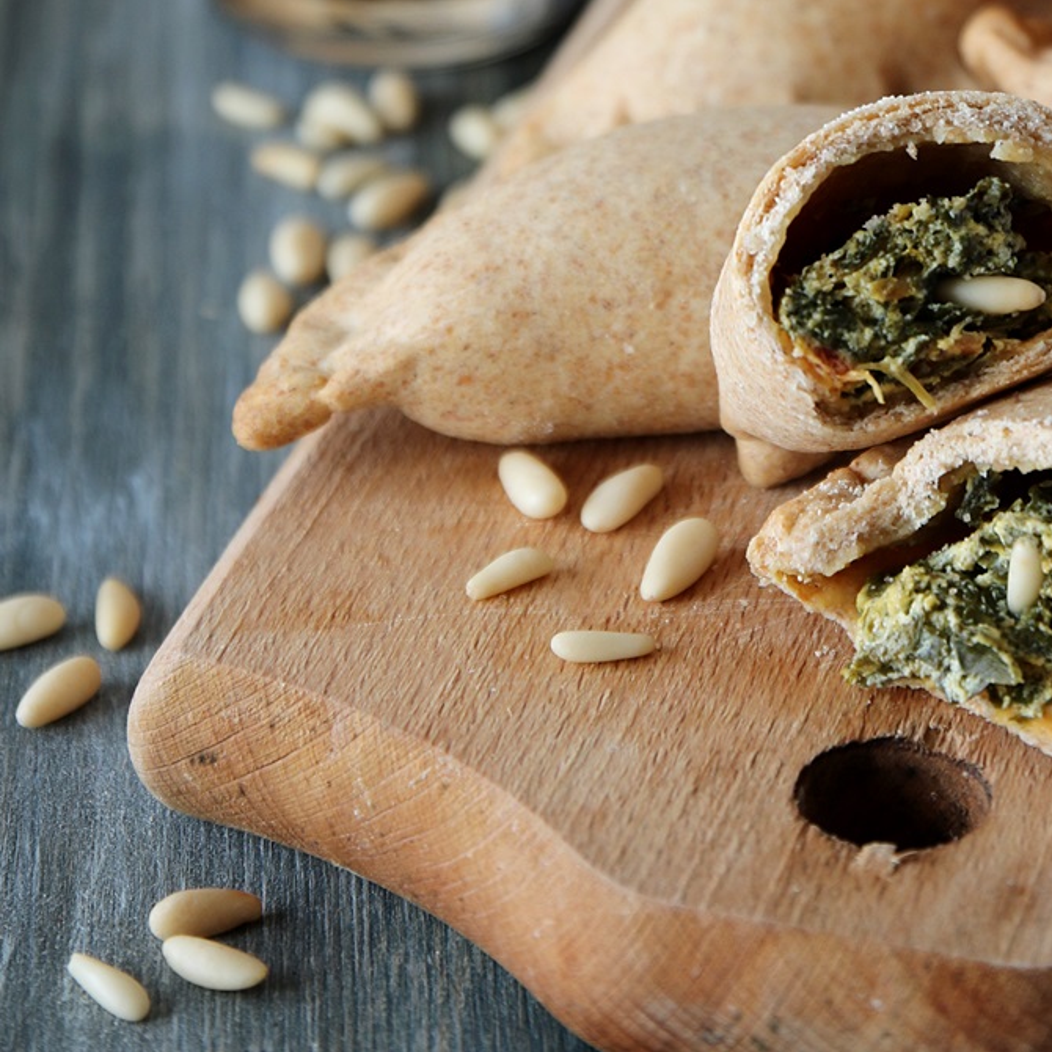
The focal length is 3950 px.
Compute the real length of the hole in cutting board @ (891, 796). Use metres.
0.021 m

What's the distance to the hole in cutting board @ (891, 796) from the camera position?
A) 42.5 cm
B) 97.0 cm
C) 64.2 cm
A) 42.5 cm

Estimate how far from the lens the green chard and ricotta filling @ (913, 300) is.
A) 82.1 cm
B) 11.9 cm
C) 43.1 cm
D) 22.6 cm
C) 43.1 cm

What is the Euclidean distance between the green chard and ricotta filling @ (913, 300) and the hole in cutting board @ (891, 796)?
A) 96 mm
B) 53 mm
B) 53 mm

